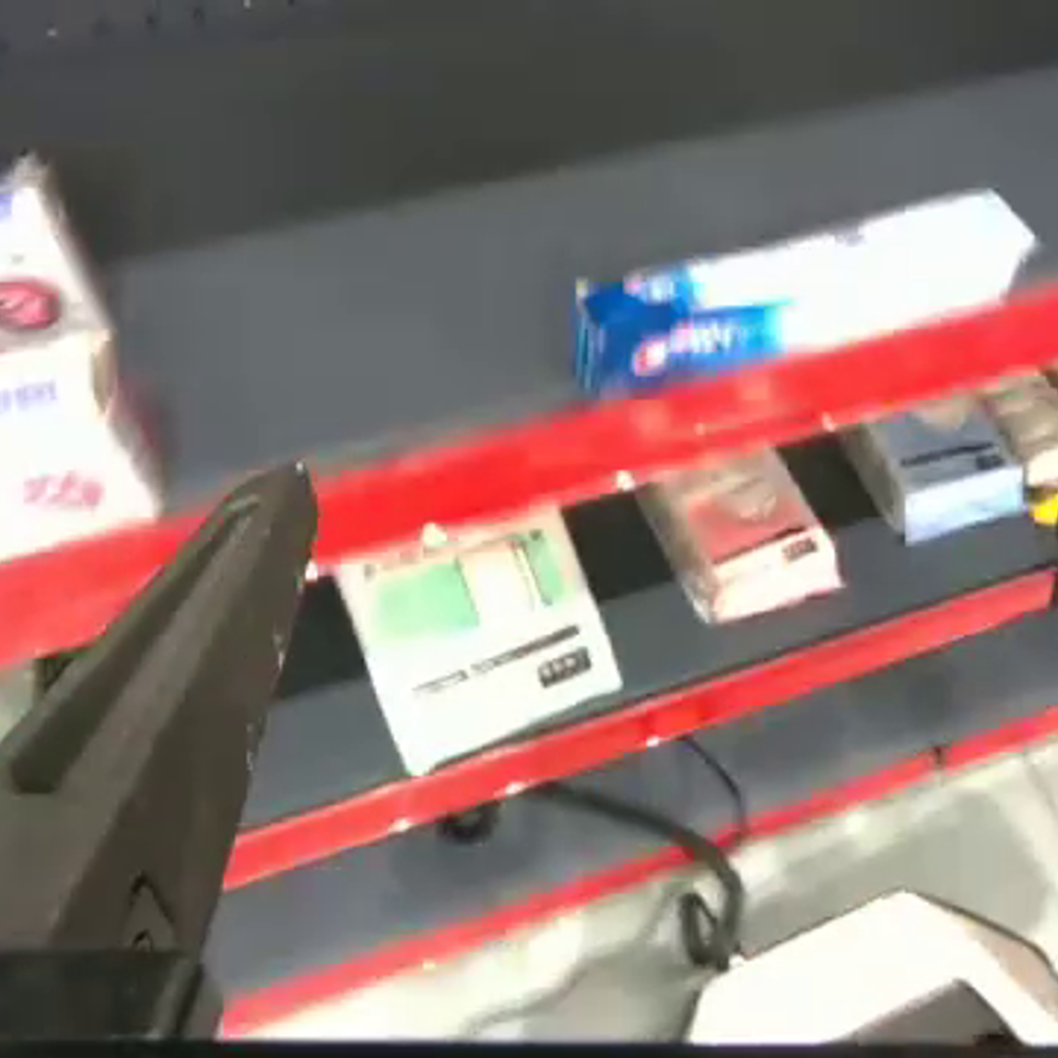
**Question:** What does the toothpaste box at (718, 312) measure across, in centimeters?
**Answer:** Approximately 4.8 centimeters.

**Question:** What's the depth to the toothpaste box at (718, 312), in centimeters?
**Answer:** Approximately 38.2 centimeters.

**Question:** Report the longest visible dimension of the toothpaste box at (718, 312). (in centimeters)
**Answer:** Approximately 19.5 centimeters.

